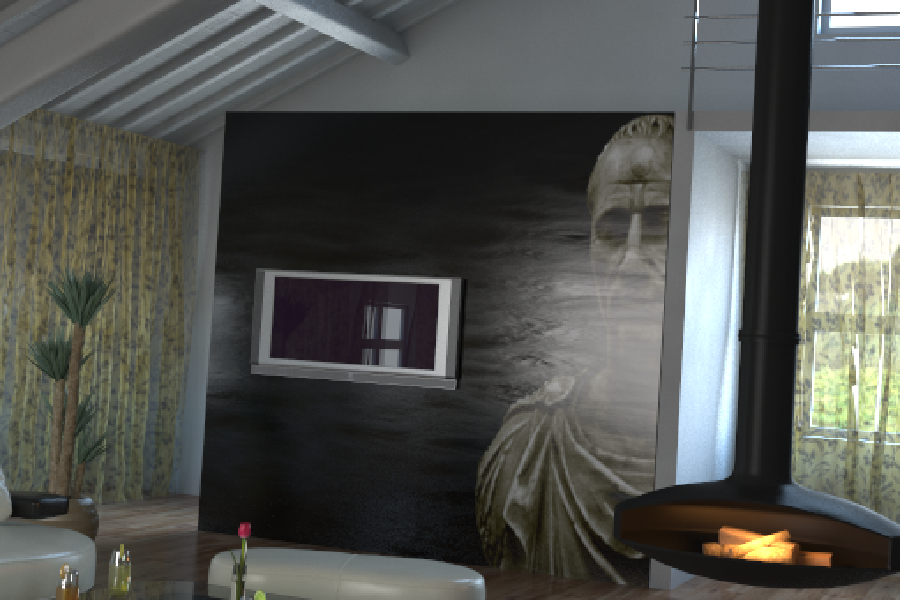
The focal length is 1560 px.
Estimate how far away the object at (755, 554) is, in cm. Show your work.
Edge pixels: (722, 548), (797, 553)
Real span ≈ 29.8 cm
Span in the image = √((797 − 722)² + (553 − 548)²) = 75 px
Distance from the camera = focal length × real span / span in the image = 1560 × 29.8 / 75 = 619.8 cm
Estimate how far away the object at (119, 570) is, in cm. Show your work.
Edge pixels: (120, 543), (118, 597)
Real span ≈ 19.0 cm
Span in the image = √((120 − 118)² + (597 − 543)²) = 54 px
Distance from the camera = focal length × real span / span in the image = 1560 × 19.0 / 54 = 548.9 cm
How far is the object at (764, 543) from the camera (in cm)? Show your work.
Edge pixels: (721, 544), (797, 548)
Real span ≈ 30.5 cm
Span in the image = √((797 − 721)² + (548 − 544)²) = 76 px
Distance from the camera = focal length × real span / span in the image = 1560 × 30.5 / 76 = 626.1 cm
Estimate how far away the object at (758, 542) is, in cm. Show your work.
Edge pixels: (718, 541), (798, 547)
Real span ≈ 32.7 cm
Span in the image = √((798 − 718)² + (547 − 541)²) = 80 px
Distance from the camera = focal length × real span / span in the image = 1560 × 32.7 / 80 = 637.7 cm
